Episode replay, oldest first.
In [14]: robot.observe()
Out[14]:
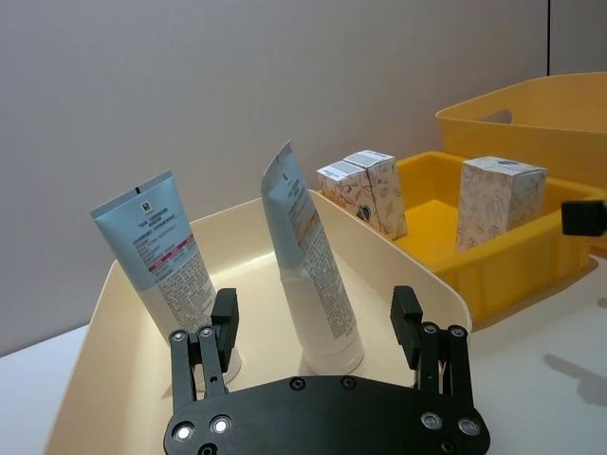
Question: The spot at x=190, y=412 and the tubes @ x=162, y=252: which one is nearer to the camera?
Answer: The spot at x=190, y=412, I think.

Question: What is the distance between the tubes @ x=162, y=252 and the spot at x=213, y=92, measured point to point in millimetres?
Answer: ~234 millimeters

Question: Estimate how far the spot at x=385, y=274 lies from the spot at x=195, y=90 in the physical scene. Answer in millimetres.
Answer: About 292 millimeters.

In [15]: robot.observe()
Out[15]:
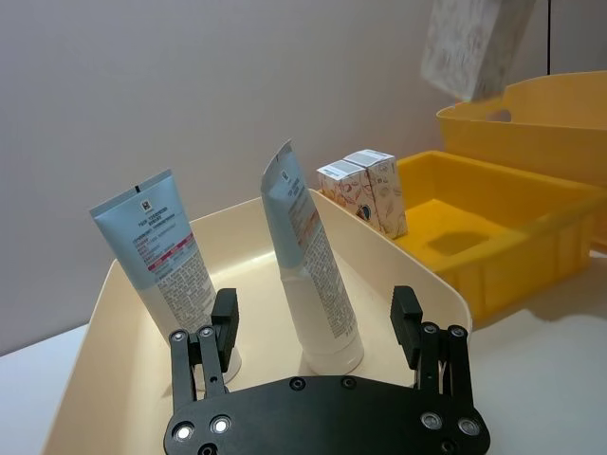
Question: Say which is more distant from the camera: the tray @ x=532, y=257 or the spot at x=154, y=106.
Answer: The spot at x=154, y=106, I'd say.

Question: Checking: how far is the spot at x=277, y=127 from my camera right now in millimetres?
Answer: Close to 462 millimeters.

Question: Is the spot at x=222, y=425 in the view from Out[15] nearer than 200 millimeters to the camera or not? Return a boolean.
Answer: True

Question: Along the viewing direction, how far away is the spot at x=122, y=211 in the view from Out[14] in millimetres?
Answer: 250 millimeters from the camera.

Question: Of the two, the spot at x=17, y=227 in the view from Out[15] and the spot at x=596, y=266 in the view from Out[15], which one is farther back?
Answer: It would be the spot at x=17, y=227 in the view from Out[15].

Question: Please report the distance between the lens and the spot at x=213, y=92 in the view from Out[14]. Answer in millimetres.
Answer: 427 millimeters.

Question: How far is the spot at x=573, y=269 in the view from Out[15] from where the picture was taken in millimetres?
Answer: Estimated at 319 millimeters.

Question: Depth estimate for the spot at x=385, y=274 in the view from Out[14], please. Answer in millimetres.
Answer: About 317 millimeters from the camera.

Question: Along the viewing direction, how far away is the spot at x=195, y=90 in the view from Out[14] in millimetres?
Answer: It's 421 millimeters away.

